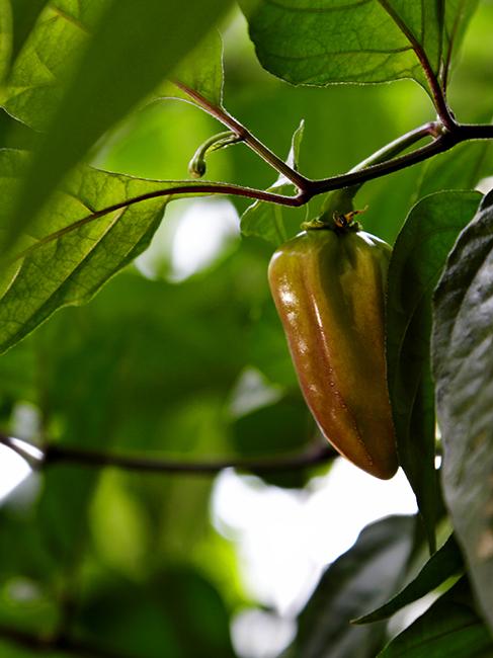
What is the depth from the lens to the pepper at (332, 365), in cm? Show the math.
Edge pixels: (340, 218), (350, 463)
True size across the view ≈ 5.2 cm
Size in the image = √((350 - 340)² + (463 - 218)²) = 245 px
Focal length ≈ 1700 px
Depth = focal length × true size / size in the image = 1700 × 5.2 / 245 = 36.1 cm
